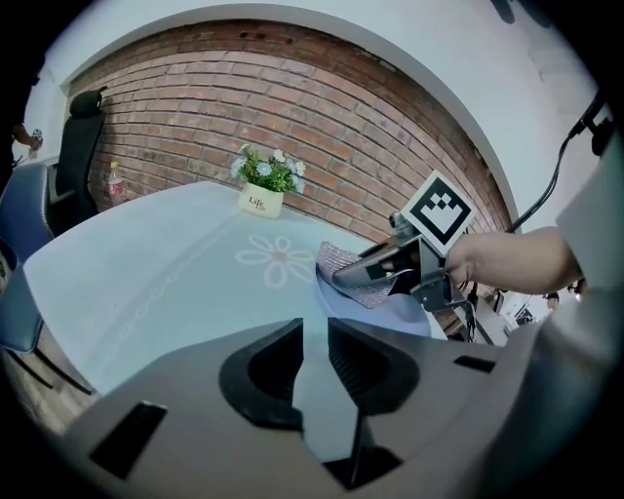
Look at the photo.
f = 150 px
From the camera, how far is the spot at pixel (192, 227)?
22.6 centimetres
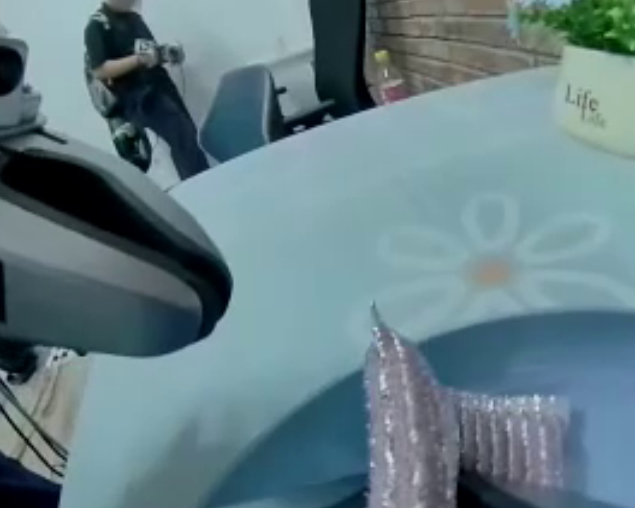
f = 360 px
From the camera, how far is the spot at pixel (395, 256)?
21.5 centimetres
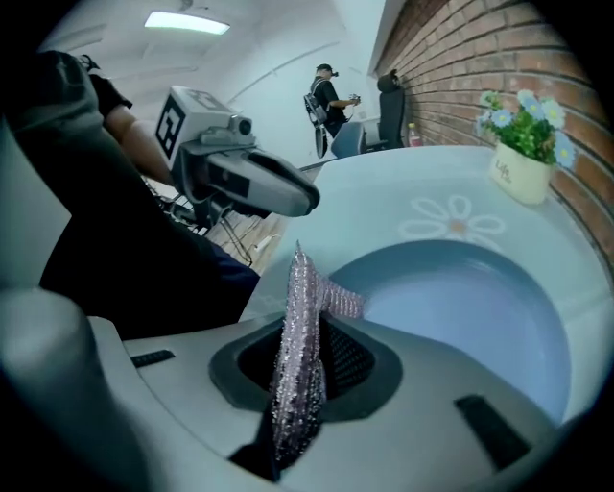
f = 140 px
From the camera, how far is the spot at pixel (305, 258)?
11.2 centimetres
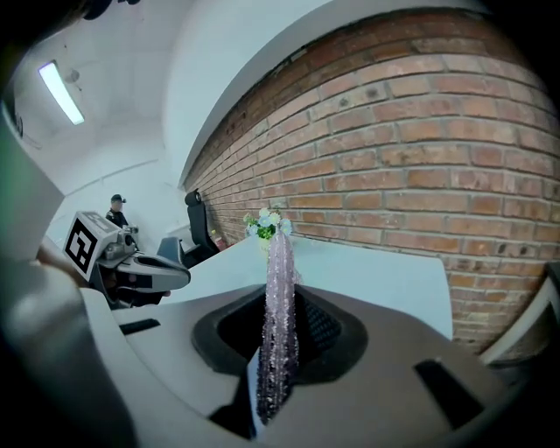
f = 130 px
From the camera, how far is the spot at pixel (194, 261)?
113.1 centimetres
